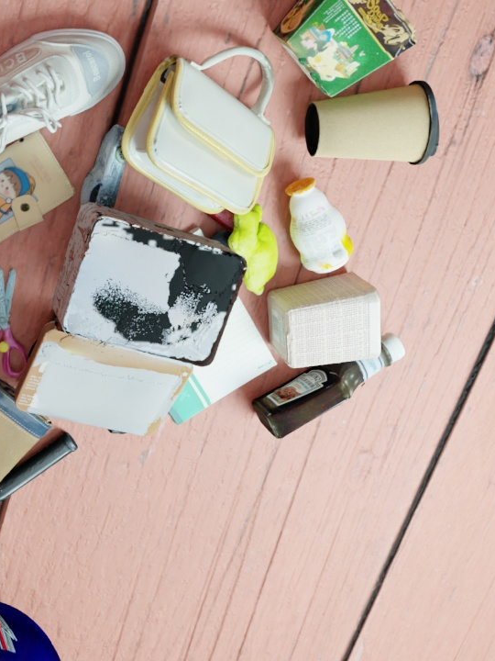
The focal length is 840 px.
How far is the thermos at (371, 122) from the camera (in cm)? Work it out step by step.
Edge pixels: (305, 145), (438, 117)
Real size across the line of sight ~ 15.1 cm
Size in pixels = sqrt((438 - 305)**2 + (145 - 117)**2) = 136 px
Depth = focal length * real size / size in pixels = 840 * 15.1 / 136 = 93.3 cm
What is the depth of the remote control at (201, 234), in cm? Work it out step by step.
Edge pixels: (190, 228), (229, 325)
Real size across the line of sight ~ 12.1 cm
Size in pixels = sqrt((229 - 190)**2 + (325 - 228)**2) = 105 px
Depth = focal length * real size / size in pixels = 840 * 12.1 / 105 = 96.8 cm
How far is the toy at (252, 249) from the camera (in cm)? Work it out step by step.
Edge pixels: (233, 216), (264, 288)
Real size across the line of sight ~ 9.1 cm
Size in pixels = sqrt((264 - 233)**2 + (288 - 216)**2) = 78 px
Depth = focal length * real size / size in pixels = 840 * 9.1 / 78 = 98.0 cm
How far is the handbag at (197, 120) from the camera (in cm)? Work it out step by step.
Edge pixels: (235, 46), (235, 213)
Real size across the line of sight ~ 17.7 cm
Size in pixels = 213 - 46 = 167 px
Depth = focal length * real size / size in pixels = 840 * 17.7 / 167 = 89.0 cm
